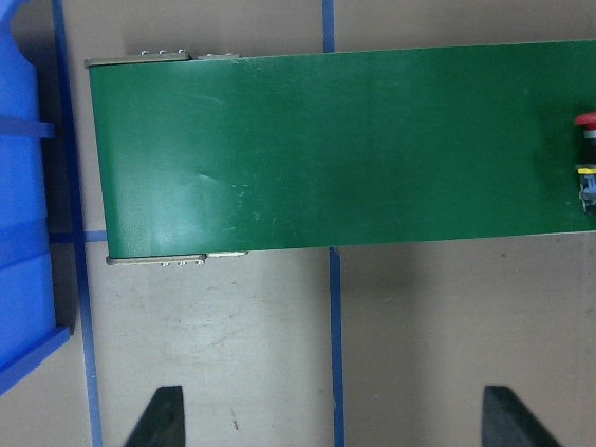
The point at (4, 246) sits thirty-eight centimetres from the camera.
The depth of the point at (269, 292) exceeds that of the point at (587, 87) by nine centimetres.
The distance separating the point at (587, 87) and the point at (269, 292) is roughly thirty-two centimetres.
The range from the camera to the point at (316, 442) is forty-nine centimetres.
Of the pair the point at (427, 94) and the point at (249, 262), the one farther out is the point at (249, 262).
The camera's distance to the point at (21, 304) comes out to forty-one centimetres.
